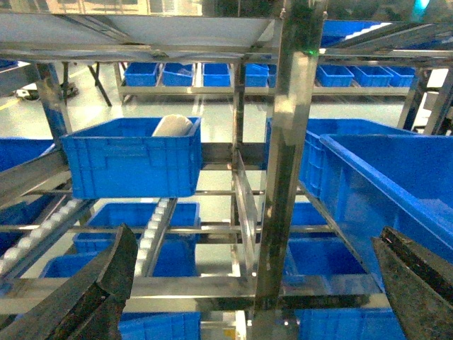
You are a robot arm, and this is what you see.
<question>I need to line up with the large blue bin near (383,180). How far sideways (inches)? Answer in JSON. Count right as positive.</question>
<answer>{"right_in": 8.1}</answer>
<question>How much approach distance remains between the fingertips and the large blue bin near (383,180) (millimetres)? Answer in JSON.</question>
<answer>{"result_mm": 273}</answer>
